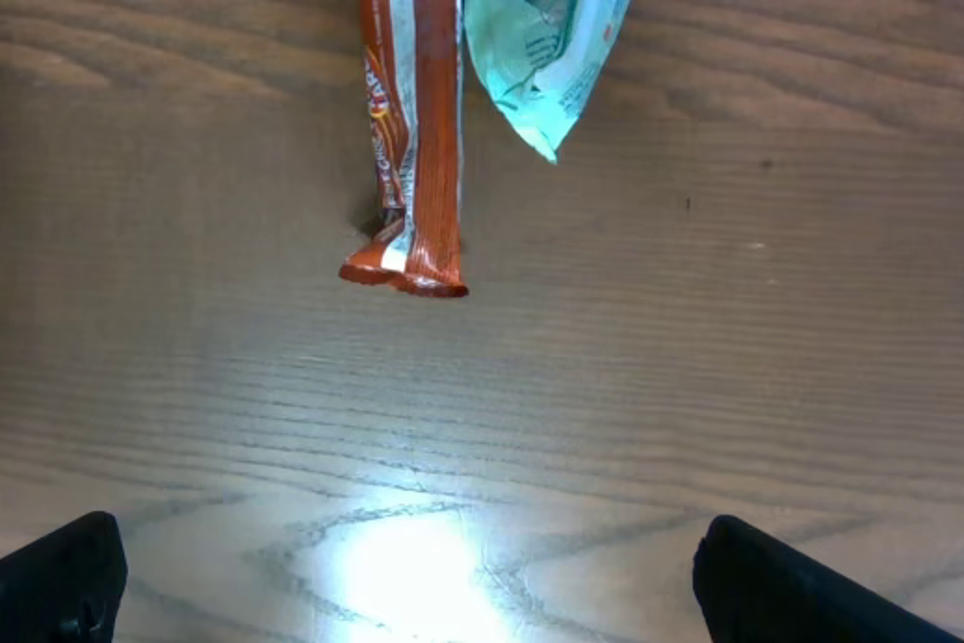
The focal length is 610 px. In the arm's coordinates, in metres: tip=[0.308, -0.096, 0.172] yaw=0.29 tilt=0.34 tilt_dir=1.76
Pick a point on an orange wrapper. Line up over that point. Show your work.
Orange wrapper: pixel (411, 151)
Going straight down, the gripper lands at: (389, 362)
Gap right in the image: about 0.007 m
Gap up in the image: about 0.087 m
Image right, in the arm's axes = (cos(yaw), sin(yaw)) = (cos(0.29), sin(0.29)) = (0.958, 0.286)
Image up, in the arm's axes = (-sin(yaw), cos(yaw)) = (-0.286, 0.958)
Move = gap right * image right + gap up * image up = 0.007 * (0.958, 0.286) + 0.087 * (-0.286, 0.958) = (-0.018, 0.085) m
Goal = tip + move = (0.308, -0.096) + (-0.018, 0.085) = (0.290, -0.011) m
Distance to move = sqrt((-0.018)^2 + 0.085^2) = 0.087 m
Lined up to begin with (within 0.02 m)? 0.087 >= 0.02, so no
